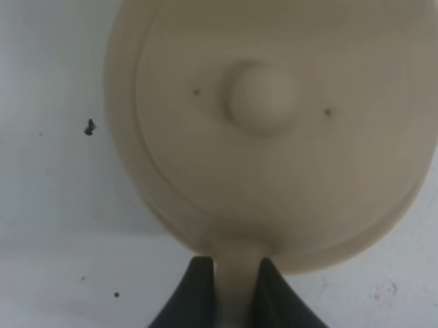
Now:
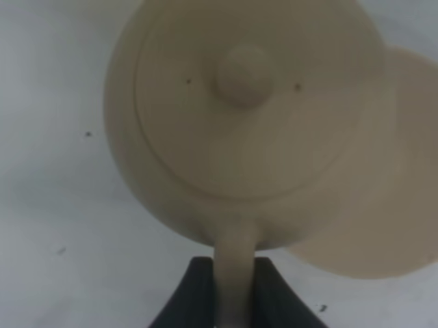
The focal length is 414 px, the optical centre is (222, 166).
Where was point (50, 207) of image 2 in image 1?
out of view
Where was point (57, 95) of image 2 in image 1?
out of view
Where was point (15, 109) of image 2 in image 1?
out of view
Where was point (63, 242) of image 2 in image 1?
out of view
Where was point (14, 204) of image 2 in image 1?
out of view
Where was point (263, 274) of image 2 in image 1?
on the gripper
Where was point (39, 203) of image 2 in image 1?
out of view
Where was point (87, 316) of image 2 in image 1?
out of view
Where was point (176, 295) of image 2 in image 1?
on the gripper
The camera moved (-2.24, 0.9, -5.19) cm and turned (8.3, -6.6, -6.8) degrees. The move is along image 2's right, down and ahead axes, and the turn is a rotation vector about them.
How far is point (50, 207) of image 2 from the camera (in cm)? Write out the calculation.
In image 1: out of view, so can't triangulate
Estimated depth ≈ 22.8 cm
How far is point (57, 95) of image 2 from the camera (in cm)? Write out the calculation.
In image 1: out of view, so can't triangulate
Estimated depth ≈ 21.6 cm
